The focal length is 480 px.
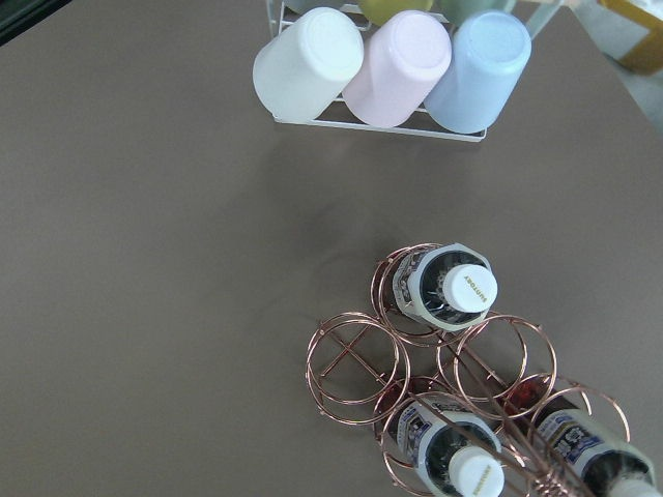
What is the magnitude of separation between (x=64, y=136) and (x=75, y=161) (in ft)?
0.094

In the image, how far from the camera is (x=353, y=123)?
1.680ft

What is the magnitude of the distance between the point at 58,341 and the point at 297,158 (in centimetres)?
31.4

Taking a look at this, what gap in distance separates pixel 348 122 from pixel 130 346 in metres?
0.329

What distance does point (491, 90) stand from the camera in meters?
0.355

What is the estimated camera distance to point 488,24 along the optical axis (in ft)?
1.066

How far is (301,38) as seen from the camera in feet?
1.148

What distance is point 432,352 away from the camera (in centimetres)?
51.2

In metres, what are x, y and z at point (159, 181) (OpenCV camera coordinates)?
(-0.183, -0.074, 0.509)

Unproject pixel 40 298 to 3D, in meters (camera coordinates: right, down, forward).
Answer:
(-0.303, 0.049, 0.501)

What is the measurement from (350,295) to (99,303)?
0.262m

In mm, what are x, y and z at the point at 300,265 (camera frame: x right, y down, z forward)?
(-33, 15, 510)

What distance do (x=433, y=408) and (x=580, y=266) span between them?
0.256 m

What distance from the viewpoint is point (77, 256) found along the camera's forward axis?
0.504m

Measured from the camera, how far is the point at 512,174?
51.8 cm

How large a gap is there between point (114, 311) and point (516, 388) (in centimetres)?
42.4

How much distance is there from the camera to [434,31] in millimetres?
334

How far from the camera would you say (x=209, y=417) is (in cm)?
50.2
